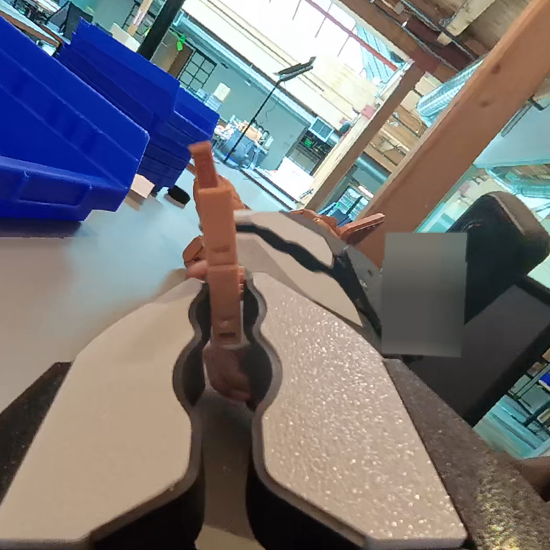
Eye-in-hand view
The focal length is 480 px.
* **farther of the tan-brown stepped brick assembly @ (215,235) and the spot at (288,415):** the tan-brown stepped brick assembly @ (215,235)
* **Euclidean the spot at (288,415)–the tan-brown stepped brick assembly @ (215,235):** 5.5 centimeters
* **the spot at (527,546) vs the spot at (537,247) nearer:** the spot at (527,546)
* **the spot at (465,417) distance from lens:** 93.2 centimeters
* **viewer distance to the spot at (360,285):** 26.9 centimeters
